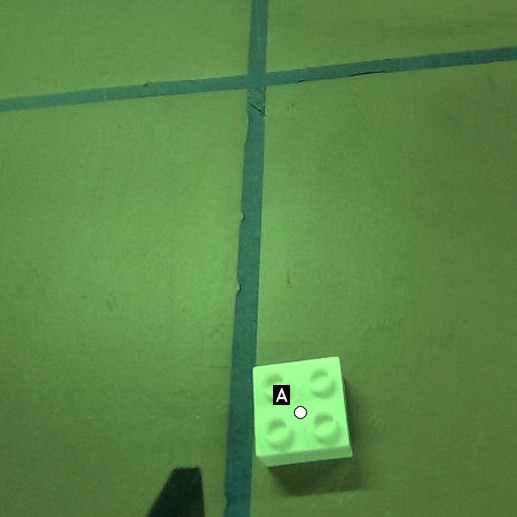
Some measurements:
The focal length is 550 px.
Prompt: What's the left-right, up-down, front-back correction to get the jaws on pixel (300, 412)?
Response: left 0.020 m / up 0.009 m / forward 0.030 m

